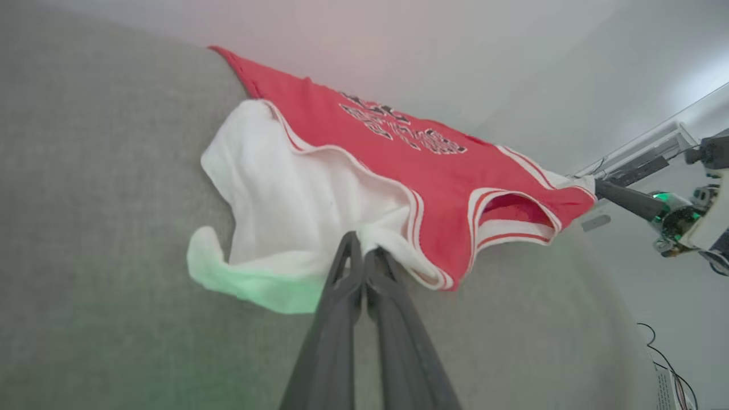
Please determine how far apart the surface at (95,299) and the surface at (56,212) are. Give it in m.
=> 0.051 m
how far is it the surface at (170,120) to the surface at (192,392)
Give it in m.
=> 0.172 m
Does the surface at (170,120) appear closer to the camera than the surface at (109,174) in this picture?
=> no
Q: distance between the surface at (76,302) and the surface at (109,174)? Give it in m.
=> 0.073 m
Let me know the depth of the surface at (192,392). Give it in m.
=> 0.121 m
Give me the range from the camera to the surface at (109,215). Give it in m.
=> 0.143 m
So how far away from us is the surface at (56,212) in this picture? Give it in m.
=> 0.131 m
